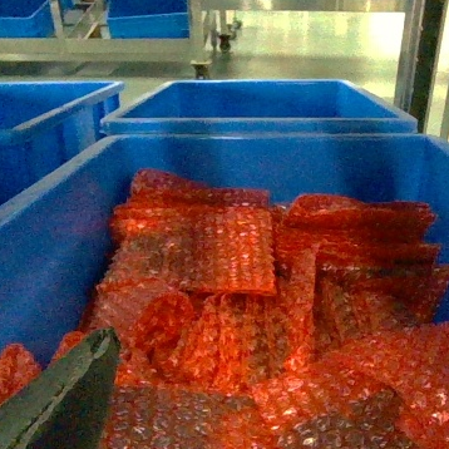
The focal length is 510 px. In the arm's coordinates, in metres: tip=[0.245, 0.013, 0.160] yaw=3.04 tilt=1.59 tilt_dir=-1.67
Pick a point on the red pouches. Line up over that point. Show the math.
Red pouches: pixel (240, 295)
Where the gripper would land: below the picture
Gap right in the picture ≈ -0.037 m
Gap up in the picture ≈ 0.231 m
Picture right, in the arm's axes = (cos(yaw), sin(yaw)) = (cos(3.04), sin(3.04)) = (-0.995, 0.101)
Picture up, in the arm's axes = (-sin(yaw), cos(yaw)) = (-0.101, -0.995)
Move = gap right × picture right + gap up × picture up = -0.037 × (-0.995, 0.101) + 0.231 × (-0.101, -0.995) = (0.013, -0.234) m
Goal = tip + move = (0.245, 0.013) + (0.013, -0.234) = (0.258, -0.221) m
Distance to move = √(0.013² + (-0.234)²) = 0.234 m
Lined up to begin with (within 0.02 m)? 0.234 ≥ 0.02, so no
